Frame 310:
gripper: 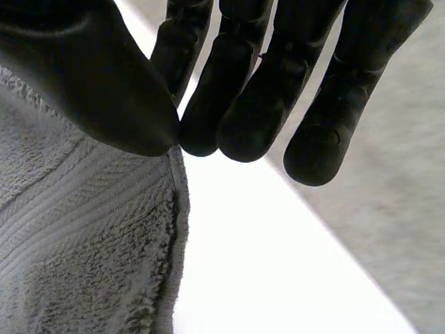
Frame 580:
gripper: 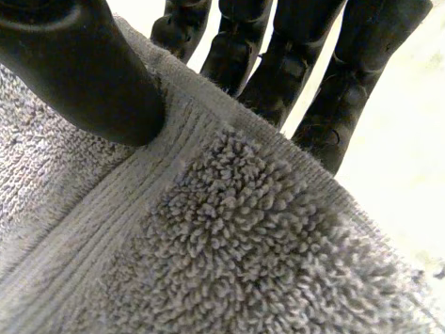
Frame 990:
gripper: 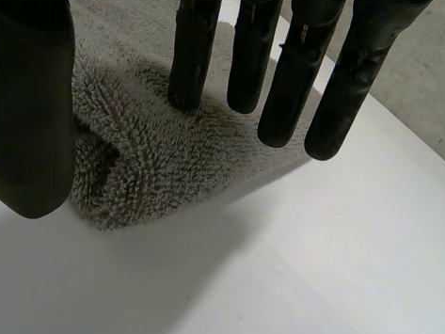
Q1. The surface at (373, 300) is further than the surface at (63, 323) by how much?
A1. Roughly 10.4 cm.

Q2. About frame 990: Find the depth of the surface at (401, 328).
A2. Roughly 21.9 cm.

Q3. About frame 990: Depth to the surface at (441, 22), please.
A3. Roughly 59.8 cm.

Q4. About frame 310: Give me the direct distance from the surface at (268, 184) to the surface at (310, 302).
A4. Roughly 23.8 cm.

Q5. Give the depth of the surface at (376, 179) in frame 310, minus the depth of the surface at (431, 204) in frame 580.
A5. 9.8 cm.

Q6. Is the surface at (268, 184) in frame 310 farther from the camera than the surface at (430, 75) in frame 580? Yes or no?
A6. Yes.

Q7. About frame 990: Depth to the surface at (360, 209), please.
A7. Roughly 29.7 cm.

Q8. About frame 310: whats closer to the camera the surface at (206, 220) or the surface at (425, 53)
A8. The surface at (206, 220).

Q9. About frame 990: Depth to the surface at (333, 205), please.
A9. Roughly 27.5 cm.

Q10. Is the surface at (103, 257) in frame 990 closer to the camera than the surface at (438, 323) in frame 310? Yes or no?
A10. Yes.

